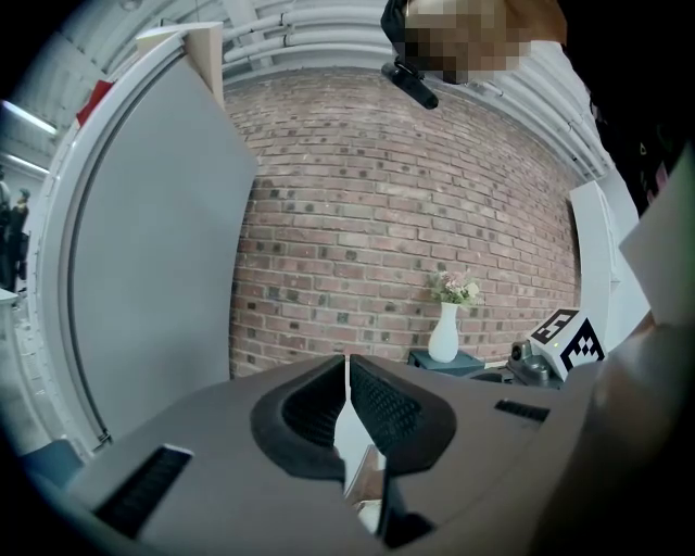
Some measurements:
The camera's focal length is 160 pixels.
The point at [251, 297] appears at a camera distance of 61.0 cm.
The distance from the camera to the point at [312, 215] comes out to 62.5 cm.
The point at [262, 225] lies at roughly 62.3 cm from the camera.
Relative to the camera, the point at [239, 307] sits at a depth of 60.8 cm.
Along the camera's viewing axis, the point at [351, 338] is 60.5 cm out.
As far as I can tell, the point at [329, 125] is 64.9 cm from the camera.
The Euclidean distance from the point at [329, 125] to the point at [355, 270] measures 74.6 cm.
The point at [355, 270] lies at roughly 61.6 cm from the camera.
